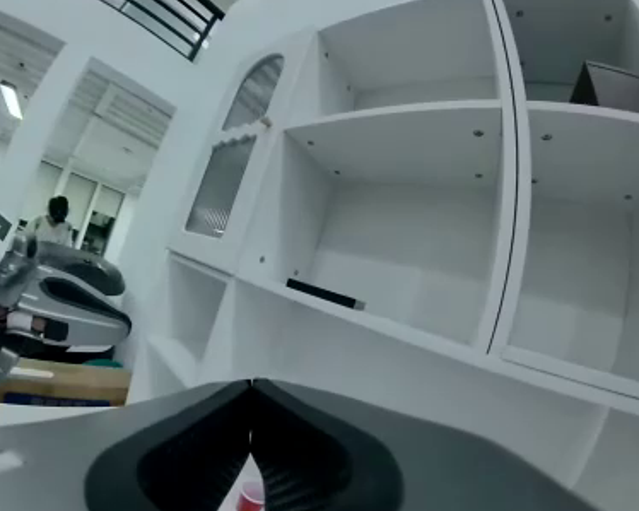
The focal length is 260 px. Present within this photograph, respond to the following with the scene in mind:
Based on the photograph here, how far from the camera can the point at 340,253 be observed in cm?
65.4

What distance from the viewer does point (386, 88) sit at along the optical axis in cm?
71.5

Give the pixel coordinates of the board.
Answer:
(323,293)

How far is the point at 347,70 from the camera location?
678 mm

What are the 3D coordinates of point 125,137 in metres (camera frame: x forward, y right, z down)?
(2.592, -2.444, -1.587)

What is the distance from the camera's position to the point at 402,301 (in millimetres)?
557

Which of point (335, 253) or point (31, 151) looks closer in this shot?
point (335, 253)

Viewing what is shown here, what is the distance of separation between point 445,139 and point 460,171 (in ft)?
0.333

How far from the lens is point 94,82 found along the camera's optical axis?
4.929 ft

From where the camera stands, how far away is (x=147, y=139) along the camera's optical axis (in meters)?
2.570

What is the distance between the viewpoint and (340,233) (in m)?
0.669

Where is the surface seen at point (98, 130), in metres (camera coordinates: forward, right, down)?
(2.398, -2.784, -1.687)

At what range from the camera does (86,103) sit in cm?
181.5

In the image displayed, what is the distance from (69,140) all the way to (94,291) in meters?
4.813

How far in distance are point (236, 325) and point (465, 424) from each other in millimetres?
492

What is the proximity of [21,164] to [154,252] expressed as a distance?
1176mm

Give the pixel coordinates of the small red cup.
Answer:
(252, 505)

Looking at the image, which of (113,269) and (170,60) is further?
(170,60)

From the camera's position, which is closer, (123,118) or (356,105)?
(356,105)
